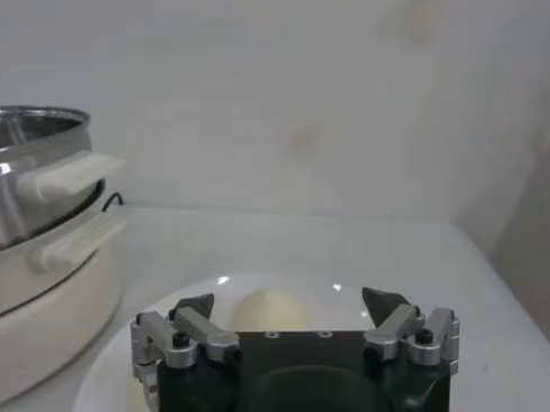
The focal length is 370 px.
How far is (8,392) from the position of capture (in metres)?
0.329

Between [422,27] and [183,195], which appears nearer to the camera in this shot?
[422,27]

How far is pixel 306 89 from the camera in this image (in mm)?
599

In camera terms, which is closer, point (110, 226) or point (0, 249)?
point (0, 249)

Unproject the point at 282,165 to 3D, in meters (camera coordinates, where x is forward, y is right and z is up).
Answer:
(0.650, 0.014, 0.071)

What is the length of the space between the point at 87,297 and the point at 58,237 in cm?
8.8

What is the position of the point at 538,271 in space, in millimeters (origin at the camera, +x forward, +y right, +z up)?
(676, 487, -121)

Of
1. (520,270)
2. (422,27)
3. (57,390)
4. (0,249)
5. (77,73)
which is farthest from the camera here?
(520,270)

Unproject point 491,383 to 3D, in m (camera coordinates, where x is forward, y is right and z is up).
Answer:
(0.388, 0.231, -0.190)

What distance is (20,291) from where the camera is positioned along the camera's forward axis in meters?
0.310

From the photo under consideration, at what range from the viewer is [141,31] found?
0.589m

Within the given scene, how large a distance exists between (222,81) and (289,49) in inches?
4.68

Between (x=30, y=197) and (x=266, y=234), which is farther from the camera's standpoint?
(x=266, y=234)

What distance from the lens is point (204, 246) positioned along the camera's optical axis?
614mm

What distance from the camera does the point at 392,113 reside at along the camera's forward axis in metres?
0.601

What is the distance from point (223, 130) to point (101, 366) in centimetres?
41.1

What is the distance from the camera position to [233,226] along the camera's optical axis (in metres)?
0.688

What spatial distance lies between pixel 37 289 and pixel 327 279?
14.29 inches

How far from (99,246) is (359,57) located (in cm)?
45.8

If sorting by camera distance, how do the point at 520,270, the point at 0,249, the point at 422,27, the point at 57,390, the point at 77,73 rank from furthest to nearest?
the point at 520,270 → the point at 77,73 → the point at 422,27 → the point at 57,390 → the point at 0,249

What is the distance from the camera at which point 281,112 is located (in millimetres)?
616

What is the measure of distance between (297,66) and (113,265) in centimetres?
40.0

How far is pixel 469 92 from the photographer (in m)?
0.578
